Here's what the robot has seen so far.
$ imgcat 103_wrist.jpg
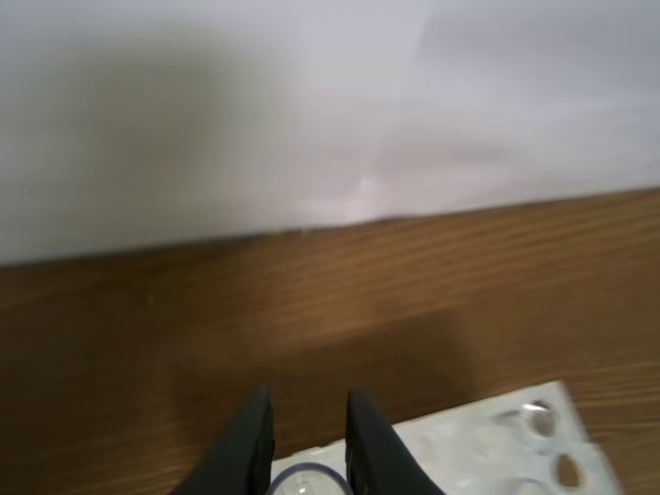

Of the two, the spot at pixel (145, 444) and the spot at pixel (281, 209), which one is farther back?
the spot at pixel (281, 209)
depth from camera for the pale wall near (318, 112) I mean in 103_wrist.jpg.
23.9 centimeters
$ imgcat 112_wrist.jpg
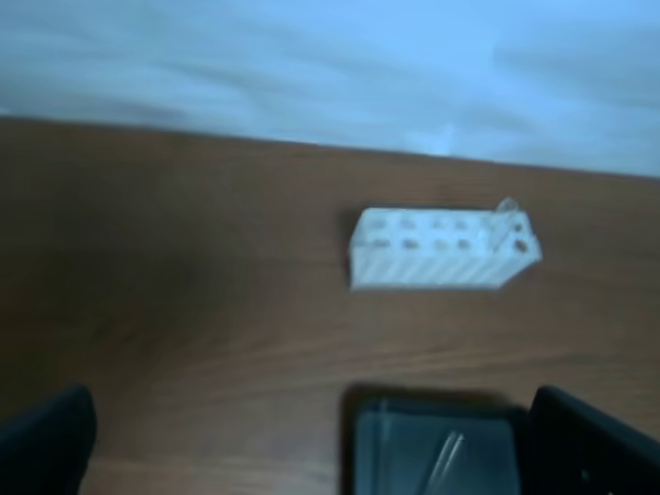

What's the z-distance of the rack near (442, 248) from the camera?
45.6 centimeters
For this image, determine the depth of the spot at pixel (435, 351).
49.4 centimeters
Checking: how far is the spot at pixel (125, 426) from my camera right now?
41.0 centimeters
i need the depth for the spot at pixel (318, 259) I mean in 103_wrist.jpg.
32.9 centimeters
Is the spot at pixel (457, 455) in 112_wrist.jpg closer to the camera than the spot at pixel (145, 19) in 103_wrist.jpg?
no
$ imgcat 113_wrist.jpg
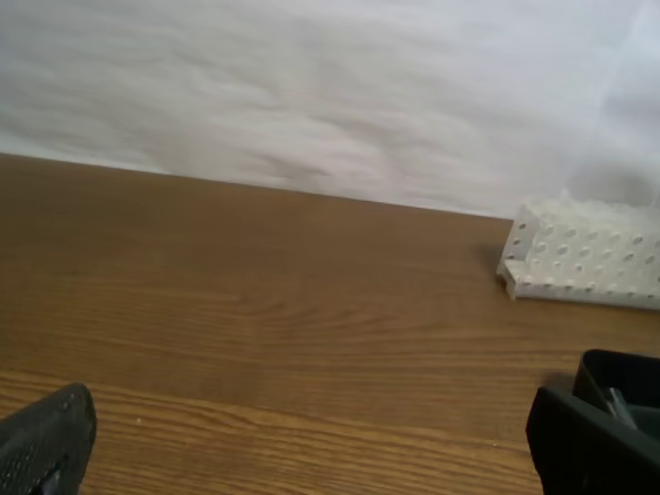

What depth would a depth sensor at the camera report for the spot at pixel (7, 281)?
39.0 centimeters
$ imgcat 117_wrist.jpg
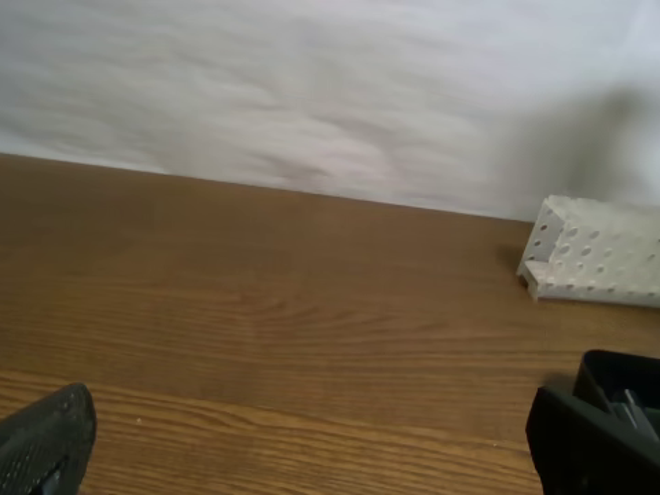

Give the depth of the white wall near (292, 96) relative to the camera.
58.1 centimeters
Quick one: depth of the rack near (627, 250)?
44.9 centimeters
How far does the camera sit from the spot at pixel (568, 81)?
55.4 centimeters
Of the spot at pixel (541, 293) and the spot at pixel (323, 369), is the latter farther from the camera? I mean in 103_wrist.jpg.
no
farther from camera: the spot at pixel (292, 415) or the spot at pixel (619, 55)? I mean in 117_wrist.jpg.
the spot at pixel (619, 55)
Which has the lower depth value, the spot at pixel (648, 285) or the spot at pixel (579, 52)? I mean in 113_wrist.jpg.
the spot at pixel (648, 285)
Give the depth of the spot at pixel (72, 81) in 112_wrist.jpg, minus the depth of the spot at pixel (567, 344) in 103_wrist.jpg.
17.6 centimeters
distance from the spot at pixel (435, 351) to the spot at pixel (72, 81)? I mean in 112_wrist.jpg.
51.7 centimeters
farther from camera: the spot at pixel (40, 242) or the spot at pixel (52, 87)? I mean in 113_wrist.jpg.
the spot at pixel (52, 87)
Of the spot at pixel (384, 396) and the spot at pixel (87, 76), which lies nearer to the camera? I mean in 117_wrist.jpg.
the spot at pixel (384, 396)
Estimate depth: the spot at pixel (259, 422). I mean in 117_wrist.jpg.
29.7 centimeters
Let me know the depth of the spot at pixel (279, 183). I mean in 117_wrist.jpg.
64.1 centimeters
